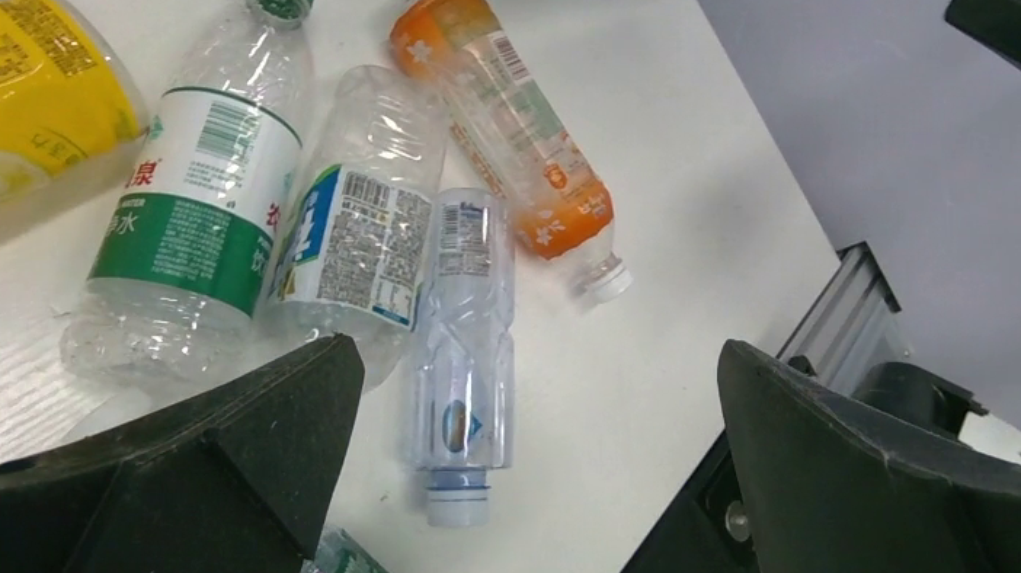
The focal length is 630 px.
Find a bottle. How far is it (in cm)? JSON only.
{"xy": [354, 246], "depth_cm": 29.2}
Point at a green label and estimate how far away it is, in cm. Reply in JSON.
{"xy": [182, 243], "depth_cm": 25.3}
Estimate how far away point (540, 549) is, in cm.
38.5
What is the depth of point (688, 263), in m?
0.53
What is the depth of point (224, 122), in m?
0.28
